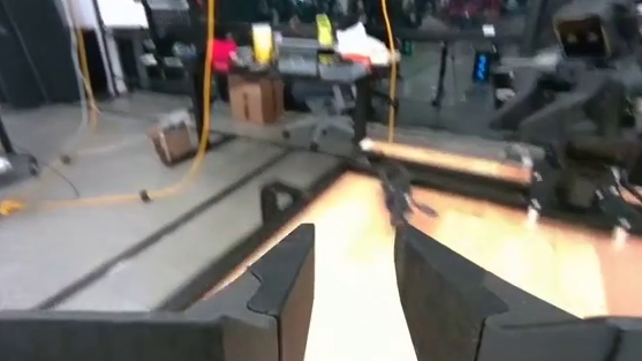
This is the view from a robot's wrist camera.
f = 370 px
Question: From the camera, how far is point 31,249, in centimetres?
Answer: 199.7 cm.

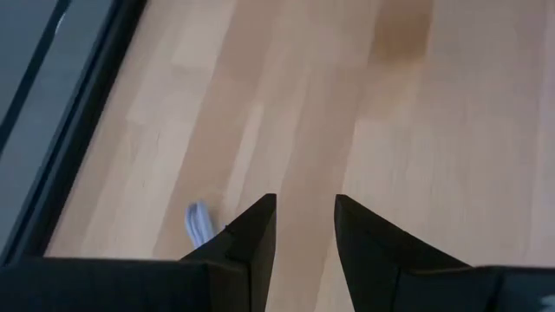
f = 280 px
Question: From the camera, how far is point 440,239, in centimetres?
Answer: 21.5 cm.

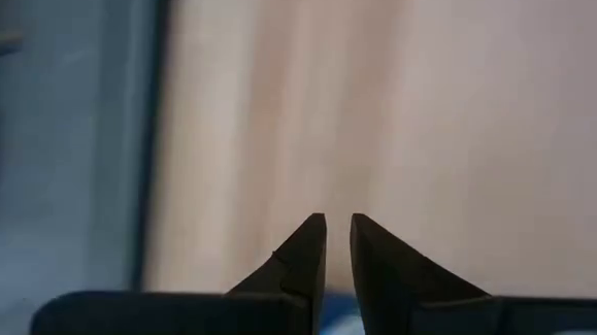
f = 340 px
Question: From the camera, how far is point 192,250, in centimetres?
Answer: 37.2 cm.

